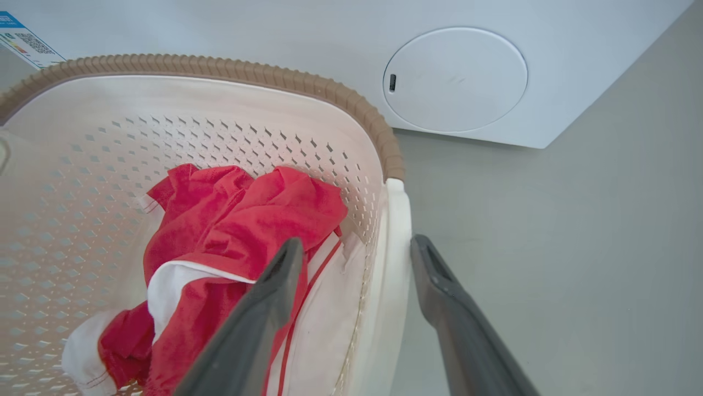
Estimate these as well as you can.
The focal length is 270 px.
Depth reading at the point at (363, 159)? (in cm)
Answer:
The camera sees the point at (363, 159) at a depth of 16.1 centimeters.
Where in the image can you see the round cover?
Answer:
(456, 80)
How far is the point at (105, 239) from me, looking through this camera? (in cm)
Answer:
The distance between the camera and the point at (105, 239) comes out to 24.6 centimeters.
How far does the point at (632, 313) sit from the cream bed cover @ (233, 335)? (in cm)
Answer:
I don't see any cream bed cover in this image.
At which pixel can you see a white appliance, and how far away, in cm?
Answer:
(577, 66), 16.7 centimeters
